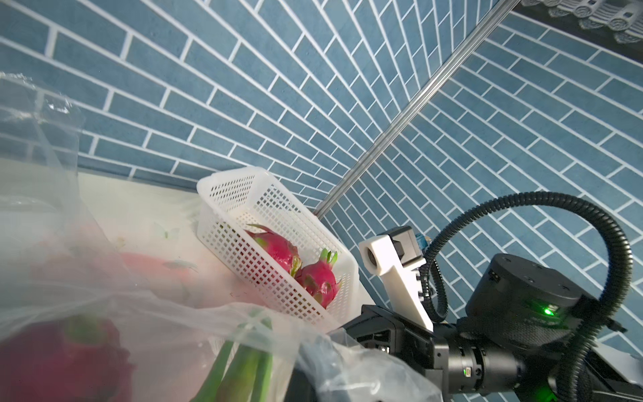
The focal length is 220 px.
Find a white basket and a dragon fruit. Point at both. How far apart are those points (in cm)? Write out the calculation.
White basket: at (244, 196), depth ≈ 54.7 cm
Dragon fruit: at (315, 277), depth ≈ 43.4 cm
Gap across the image ≈ 23.2 cm
Depth gap = 54.7 - 43.4 = 11.3 cm
Straight-line distance = sqrt(gap across the image^2 + depth gap^2) = sqrt(23.2^2 + 11.3^2) = 25.8 cm
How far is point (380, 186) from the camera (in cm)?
80.7
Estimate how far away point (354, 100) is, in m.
0.605
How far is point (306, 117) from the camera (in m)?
0.560
